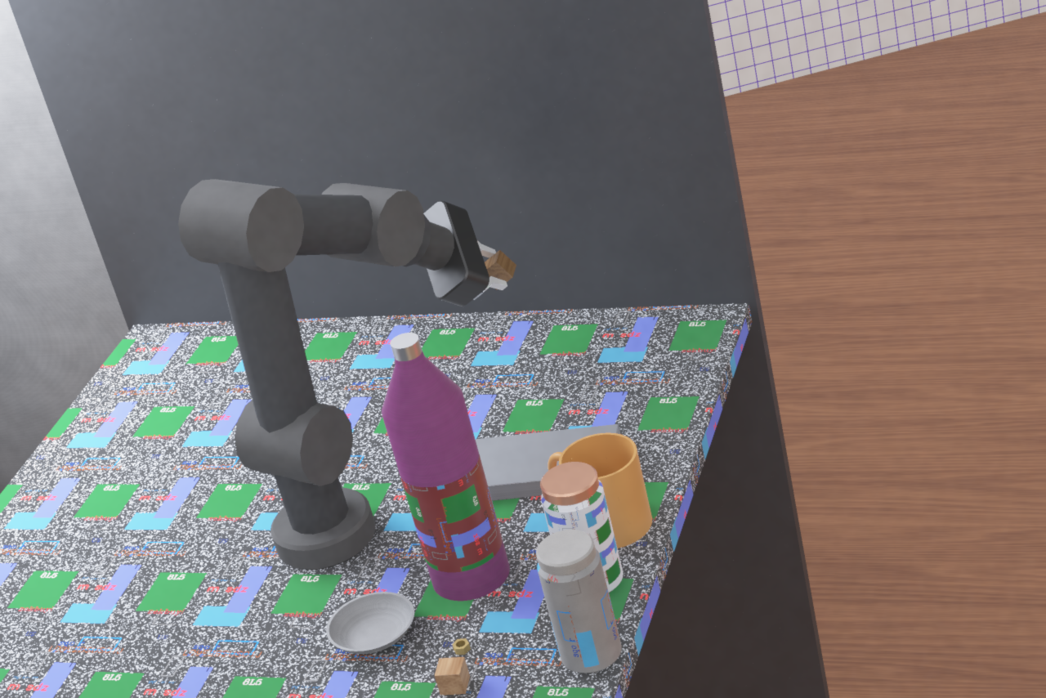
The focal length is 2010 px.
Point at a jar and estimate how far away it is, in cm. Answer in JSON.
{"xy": [578, 601], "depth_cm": 199.6}
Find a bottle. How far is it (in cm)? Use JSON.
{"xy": [443, 476], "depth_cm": 211.3}
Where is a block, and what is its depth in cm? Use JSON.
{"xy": [452, 676], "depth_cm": 205.4}
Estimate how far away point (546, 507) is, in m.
2.103
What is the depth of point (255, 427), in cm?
225.3
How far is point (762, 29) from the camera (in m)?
5.115
